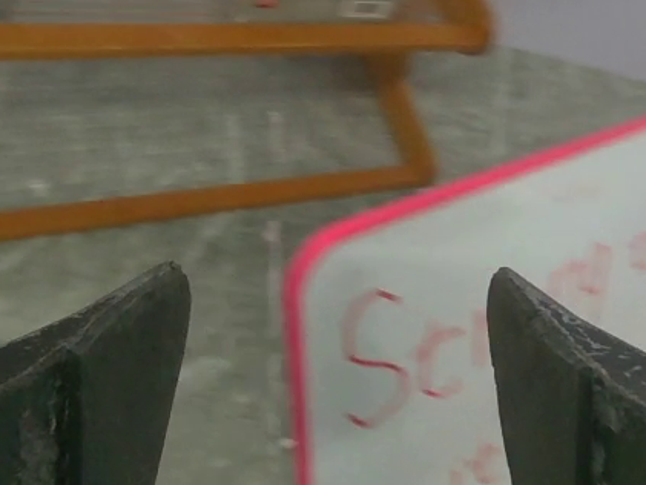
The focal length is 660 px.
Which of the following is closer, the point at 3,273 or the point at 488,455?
the point at 488,455

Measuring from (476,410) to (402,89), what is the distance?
1.120 ft

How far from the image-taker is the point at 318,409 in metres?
0.28

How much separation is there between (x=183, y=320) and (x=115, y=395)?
0.04m

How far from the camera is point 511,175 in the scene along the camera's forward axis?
293 mm

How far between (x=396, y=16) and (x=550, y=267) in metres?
0.23

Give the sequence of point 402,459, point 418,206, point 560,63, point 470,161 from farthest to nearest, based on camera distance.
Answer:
point 560,63 → point 470,161 → point 402,459 → point 418,206

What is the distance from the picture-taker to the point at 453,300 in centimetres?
30.8

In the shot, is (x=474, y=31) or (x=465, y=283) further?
(x=474, y=31)

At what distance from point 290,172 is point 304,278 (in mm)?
334

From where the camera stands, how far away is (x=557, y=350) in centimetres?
9.5

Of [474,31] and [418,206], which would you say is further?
[474,31]

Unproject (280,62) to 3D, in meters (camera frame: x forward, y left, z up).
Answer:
(0.629, 0.040, 0.173)

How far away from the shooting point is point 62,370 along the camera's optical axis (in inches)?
3.58

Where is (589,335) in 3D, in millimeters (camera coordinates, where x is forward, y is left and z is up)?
(101, -41, -14)

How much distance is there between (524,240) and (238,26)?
22.7cm

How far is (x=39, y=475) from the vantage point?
85mm

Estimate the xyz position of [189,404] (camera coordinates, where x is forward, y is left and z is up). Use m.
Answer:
(0.465, 0.090, -0.110)

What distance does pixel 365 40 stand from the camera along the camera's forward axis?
45.2 centimetres

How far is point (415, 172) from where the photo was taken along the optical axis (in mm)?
594

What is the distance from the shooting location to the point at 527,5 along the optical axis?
70.2cm

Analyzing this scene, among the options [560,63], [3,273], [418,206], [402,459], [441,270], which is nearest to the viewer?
[418,206]

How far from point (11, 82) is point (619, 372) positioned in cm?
54.7
